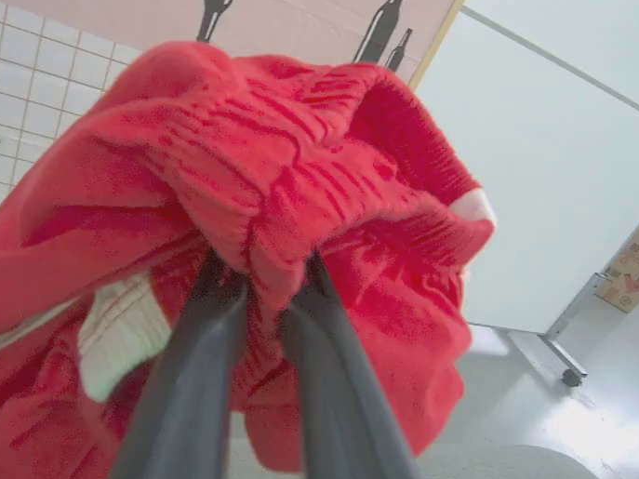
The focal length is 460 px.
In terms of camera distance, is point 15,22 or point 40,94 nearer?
point 15,22

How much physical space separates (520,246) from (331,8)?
1052mm

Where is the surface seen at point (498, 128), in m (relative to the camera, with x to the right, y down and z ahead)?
(0.438, -0.279, 1.210)

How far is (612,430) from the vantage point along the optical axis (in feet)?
5.44

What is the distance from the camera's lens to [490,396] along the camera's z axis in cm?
150.0

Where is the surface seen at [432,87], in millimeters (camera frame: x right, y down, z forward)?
(253, -346, 1073)

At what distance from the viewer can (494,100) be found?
1158 mm

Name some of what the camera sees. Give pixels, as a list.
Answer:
- garment (247, 185)

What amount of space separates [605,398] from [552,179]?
929 millimetres

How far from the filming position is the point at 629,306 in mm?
2827

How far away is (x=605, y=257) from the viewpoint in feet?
5.53

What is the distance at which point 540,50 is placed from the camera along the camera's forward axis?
112.3 cm

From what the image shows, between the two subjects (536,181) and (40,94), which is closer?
(40,94)

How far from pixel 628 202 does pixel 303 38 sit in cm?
129.9

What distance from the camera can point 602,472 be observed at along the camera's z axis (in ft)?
4.68

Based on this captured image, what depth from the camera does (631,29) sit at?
118.3cm

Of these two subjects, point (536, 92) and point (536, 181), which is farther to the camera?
point (536, 181)

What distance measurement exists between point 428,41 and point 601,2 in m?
0.59
